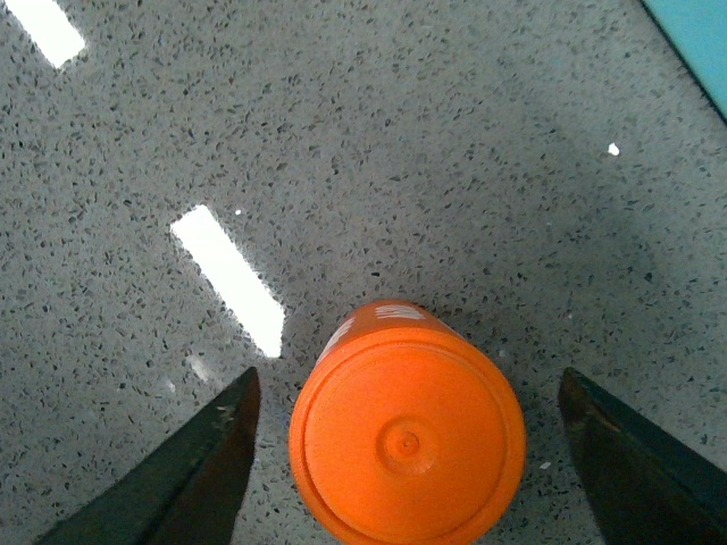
Give the pixel coordinates of an orange cylinder.

column 407, row 432

